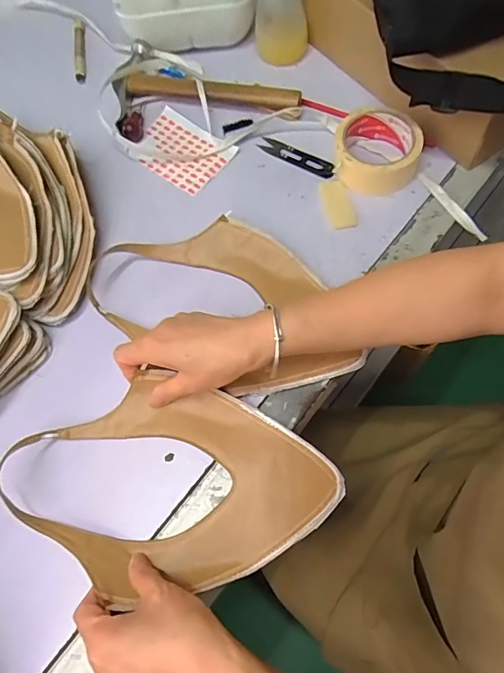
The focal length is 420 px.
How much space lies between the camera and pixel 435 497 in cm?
40.6

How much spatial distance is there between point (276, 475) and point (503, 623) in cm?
20.3

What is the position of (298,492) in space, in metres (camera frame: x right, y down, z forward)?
(0.044, 0.142, 0.351)

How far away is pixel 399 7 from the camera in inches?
17.35

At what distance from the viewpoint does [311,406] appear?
39.1 centimetres

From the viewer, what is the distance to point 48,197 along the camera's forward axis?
50.3 centimetres

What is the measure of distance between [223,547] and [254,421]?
113 millimetres

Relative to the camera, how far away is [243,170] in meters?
0.543

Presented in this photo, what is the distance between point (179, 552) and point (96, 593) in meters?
0.066

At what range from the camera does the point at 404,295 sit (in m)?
0.331

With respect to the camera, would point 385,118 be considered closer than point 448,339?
No

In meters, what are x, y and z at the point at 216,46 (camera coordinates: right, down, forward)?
(-0.037, -0.375, 0.629)

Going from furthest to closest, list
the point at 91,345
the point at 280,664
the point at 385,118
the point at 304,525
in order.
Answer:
the point at 280,664 > the point at 385,118 > the point at 91,345 > the point at 304,525

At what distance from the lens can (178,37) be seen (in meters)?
0.628

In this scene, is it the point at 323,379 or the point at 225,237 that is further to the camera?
the point at 225,237

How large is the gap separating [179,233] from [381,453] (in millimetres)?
379

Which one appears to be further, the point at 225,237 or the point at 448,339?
the point at 225,237

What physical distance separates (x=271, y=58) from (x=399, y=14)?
21.5cm

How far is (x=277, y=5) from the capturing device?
1.867ft

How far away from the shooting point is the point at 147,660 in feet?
0.821

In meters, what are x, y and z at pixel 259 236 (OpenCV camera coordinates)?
(0.014, -0.100, 0.464)

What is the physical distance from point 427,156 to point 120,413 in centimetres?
45.1

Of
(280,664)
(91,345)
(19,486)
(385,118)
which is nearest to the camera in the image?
(19,486)
